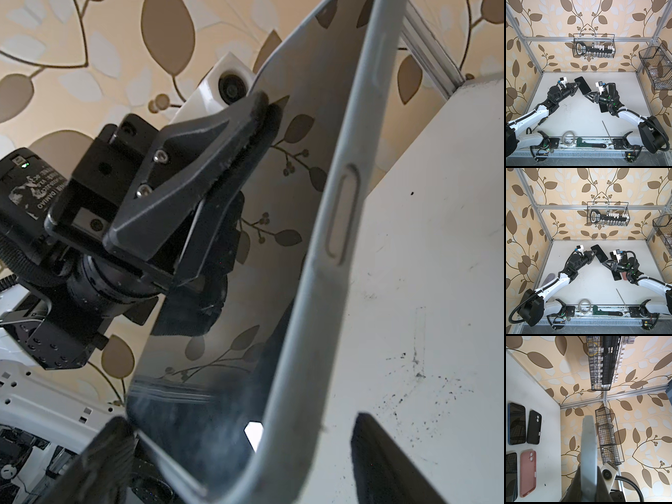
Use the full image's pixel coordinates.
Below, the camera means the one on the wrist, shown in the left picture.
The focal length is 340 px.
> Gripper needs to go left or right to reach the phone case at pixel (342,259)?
right
